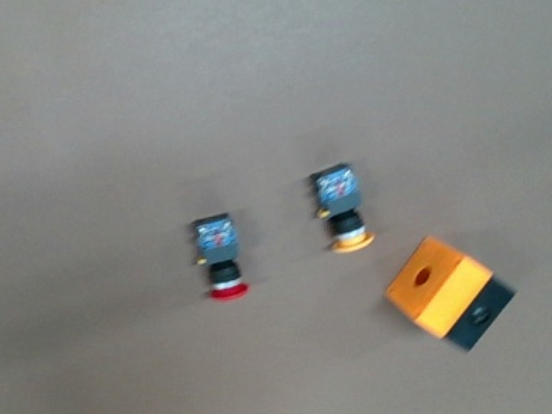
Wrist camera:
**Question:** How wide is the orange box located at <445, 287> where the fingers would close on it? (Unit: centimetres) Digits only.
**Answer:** 9.6

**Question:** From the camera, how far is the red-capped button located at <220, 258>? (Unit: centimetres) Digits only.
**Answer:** 50.3

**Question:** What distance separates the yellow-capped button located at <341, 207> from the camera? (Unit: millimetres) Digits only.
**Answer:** 500

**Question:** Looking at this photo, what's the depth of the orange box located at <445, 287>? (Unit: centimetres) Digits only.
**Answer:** 48.1

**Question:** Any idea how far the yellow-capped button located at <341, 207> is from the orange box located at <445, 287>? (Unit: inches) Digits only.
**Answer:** 4.6

